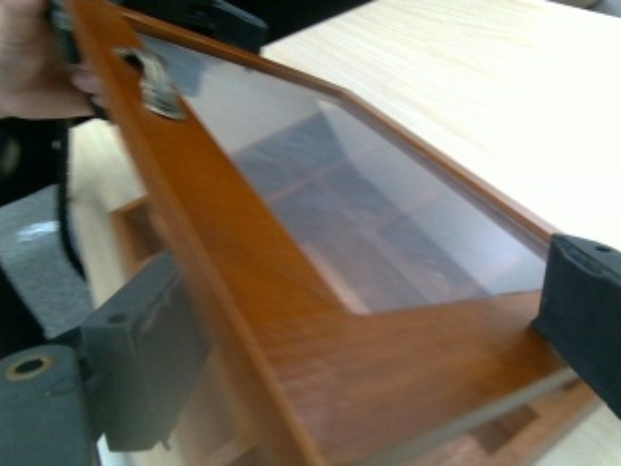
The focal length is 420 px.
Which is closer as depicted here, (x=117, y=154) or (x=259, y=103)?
(x=259, y=103)

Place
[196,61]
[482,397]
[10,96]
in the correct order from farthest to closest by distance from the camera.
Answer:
[10,96]
[196,61]
[482,397]

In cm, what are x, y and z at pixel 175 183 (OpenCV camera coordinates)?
(-2.8, -1.0, 9.0)

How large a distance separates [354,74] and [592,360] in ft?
1.469

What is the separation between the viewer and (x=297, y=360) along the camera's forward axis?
65mm

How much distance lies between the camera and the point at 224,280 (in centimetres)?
7.2

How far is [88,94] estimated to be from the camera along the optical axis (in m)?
0.342

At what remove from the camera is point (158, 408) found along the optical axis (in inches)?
2.91

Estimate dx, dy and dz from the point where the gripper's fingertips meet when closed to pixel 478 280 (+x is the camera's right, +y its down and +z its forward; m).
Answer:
(0.059, 0.015, 0.076)

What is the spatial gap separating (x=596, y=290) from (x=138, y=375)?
0.083m

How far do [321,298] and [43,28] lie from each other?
0.310m

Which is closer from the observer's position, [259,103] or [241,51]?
[259,103]

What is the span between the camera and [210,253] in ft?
0.250

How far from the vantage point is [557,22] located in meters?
0.470

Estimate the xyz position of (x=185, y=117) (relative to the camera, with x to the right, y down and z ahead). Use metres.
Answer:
(-0.040, -0.038, 0.140)

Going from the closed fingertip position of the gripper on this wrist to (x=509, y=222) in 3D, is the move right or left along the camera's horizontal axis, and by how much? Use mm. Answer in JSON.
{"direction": "right", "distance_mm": 102}

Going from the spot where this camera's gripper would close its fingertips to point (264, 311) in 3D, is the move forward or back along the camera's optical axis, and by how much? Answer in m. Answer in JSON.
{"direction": "back", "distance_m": 0.041}

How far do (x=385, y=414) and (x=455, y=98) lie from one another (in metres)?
0.400

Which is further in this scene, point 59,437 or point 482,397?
point 482,397

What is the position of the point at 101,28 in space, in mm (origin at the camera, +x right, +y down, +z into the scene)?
(-88, -87, 186)

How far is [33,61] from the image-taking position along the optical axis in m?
0.310

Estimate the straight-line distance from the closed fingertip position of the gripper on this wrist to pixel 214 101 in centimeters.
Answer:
14.7

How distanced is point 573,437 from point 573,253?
161 millimetres

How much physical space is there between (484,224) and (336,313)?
7.32 inches

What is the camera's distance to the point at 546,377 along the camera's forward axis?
0.275 feet

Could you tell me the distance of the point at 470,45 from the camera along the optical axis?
0.473m

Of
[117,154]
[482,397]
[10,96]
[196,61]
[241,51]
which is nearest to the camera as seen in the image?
[482,397]
